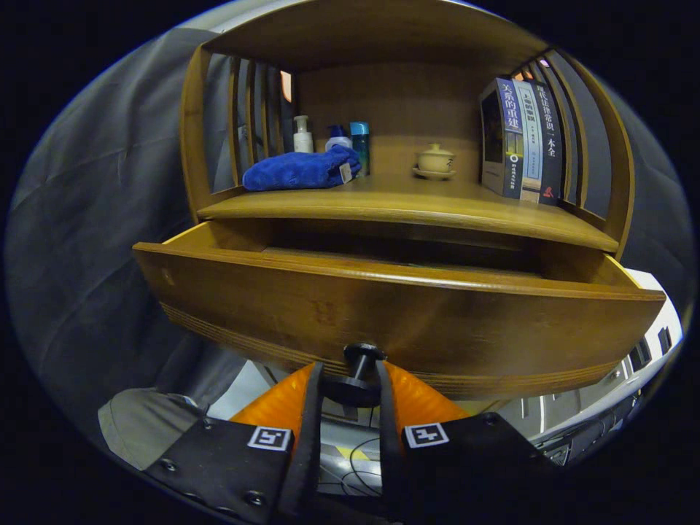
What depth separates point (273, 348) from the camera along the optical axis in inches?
6.75

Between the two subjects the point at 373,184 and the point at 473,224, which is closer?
the point at 473,224

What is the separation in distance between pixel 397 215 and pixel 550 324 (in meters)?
0.170

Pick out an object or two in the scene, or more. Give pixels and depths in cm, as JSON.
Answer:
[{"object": "wooden drawer", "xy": [386, 313], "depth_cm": 11.8}, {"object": "folded blue cloth", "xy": [299, 171], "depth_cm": 34.5}, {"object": "countertop", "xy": [408, 208], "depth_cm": 22.4}, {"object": "saucer", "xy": [434, 175], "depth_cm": 41.1}]

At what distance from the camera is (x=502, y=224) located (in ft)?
0.627

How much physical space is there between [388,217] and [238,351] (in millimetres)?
206

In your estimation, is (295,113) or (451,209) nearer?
(451,209)

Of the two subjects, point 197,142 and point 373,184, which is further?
point 373,184

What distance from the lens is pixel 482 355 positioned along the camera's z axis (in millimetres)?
115

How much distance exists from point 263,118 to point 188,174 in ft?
0.917

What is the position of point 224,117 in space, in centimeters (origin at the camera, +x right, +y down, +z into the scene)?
(-55.5, -74.9, 76.0)

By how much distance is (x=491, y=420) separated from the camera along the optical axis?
0.058 m

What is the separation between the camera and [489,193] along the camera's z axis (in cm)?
32.0

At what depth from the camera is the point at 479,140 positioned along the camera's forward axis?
42.5 cm

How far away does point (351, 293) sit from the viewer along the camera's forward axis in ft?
0.384

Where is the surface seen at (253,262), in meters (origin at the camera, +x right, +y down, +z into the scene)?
(-0.055, 0.000, 0.129)

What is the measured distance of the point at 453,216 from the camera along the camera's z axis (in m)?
0.206

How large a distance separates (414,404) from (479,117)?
2.028 feet
